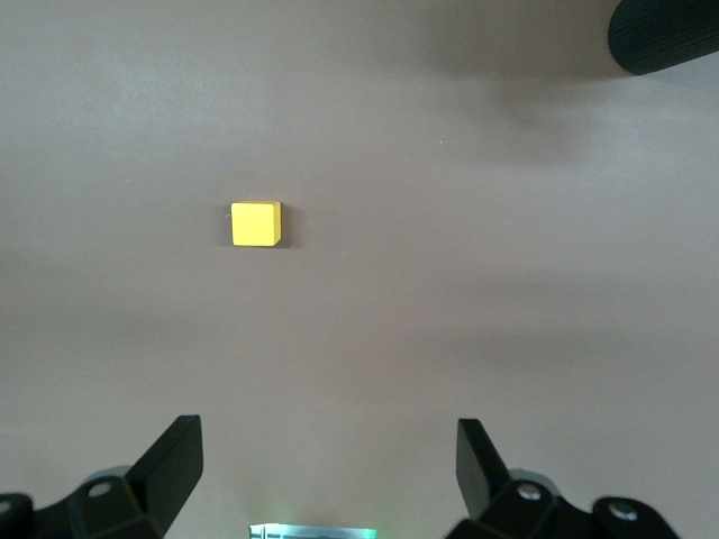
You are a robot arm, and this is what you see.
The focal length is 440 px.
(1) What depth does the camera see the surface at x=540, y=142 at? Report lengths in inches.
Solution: 21.2 inches.
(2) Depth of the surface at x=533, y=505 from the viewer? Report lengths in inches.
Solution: 3.9 inches.
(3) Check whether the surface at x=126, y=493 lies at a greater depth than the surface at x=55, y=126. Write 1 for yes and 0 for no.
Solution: 0
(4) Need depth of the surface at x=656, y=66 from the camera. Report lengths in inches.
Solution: 19.1 inches.
